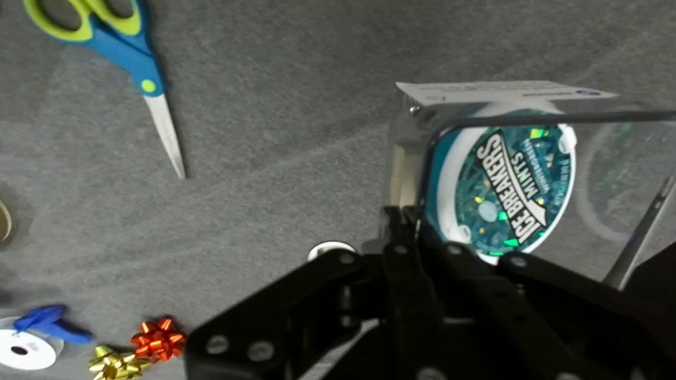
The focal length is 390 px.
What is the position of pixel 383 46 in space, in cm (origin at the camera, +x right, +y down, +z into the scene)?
(3.5, -11.3, 30.1)

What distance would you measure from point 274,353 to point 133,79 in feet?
0.953

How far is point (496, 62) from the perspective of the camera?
31.0 cm

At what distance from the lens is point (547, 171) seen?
18.1cm

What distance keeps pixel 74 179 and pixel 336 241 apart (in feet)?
0.844

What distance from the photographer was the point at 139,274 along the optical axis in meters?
0.429

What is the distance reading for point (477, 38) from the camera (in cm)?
29.9

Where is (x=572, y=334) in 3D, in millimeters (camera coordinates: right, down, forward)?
(62, 38, 102)

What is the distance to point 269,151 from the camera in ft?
1.148

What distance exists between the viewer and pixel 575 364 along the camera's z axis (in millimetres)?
72

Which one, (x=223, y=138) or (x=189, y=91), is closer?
(x=189, y=91)

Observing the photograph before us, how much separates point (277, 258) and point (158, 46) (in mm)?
235

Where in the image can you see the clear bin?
[560,116]

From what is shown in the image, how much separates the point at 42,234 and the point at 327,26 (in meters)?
0.354

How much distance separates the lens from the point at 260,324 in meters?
0.090

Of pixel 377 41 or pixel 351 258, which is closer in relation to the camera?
pixel 351 258

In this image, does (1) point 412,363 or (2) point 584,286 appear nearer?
(1) point 412,363

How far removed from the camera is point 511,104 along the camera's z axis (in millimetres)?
164

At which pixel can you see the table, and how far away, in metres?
(274, 174), 0.363 metres
